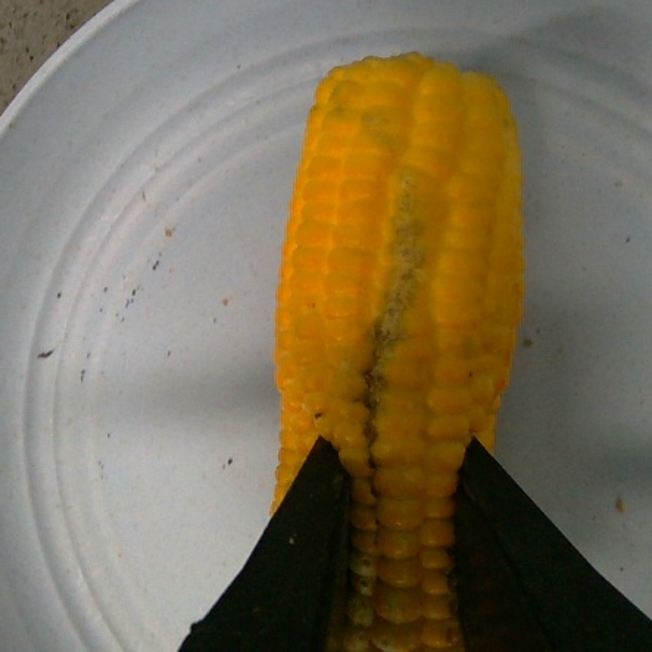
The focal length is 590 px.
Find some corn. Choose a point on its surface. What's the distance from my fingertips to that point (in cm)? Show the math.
Where the fingertips would meet: pixel (375, 437), depth ≈ 10.0 cm
Corn: pixel (402, 280), depth ≈ 8.5 cm
Ahead = object depth − fingertip depth = 8.5 − 10.0 = -1.5 cm
Right of the fingertips ≈ 0.3 cm
Down from the fingertips ≈ -2.6 cm
Total distance = √(ahead² + right² + down²) = √((-1.5)² + 0.3² + (-2.6)²) = 3.0 cm
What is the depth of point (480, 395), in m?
0.089
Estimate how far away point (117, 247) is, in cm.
14.5
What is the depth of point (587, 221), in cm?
12.0
